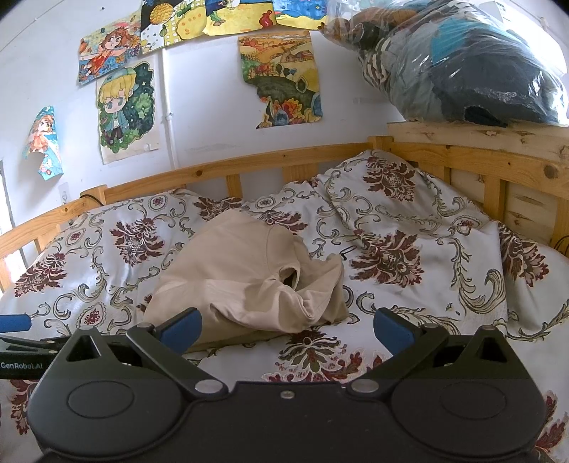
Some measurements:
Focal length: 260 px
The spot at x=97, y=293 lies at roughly 44.0 centimeters from the camera.
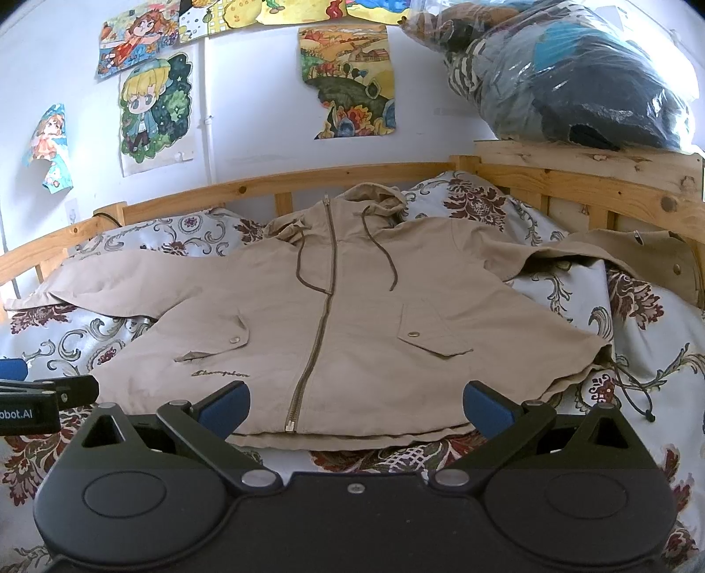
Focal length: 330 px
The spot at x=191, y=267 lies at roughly 63.3 centimeters from the camera.
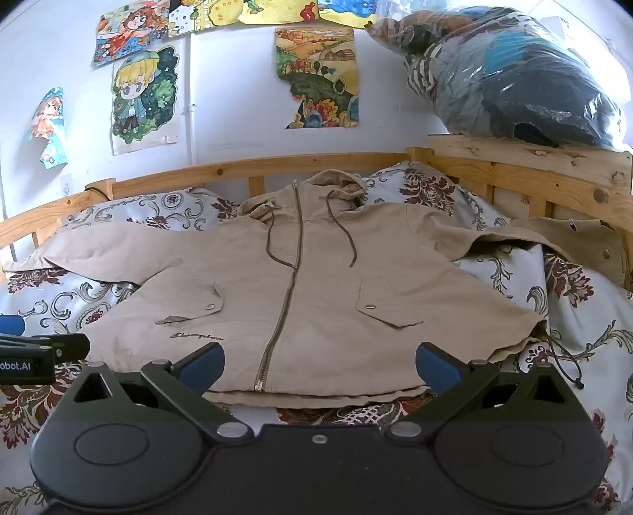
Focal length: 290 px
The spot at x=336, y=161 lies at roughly 84.5 centimeters from the camera.
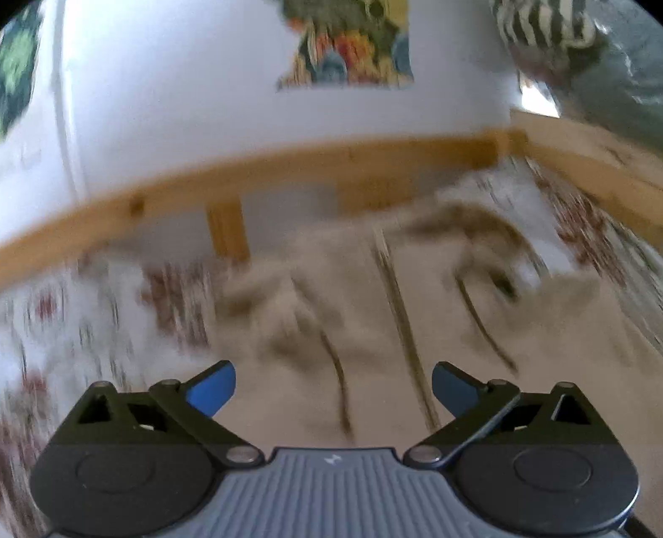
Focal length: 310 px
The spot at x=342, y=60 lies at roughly 40.7 centimeters from the camera.
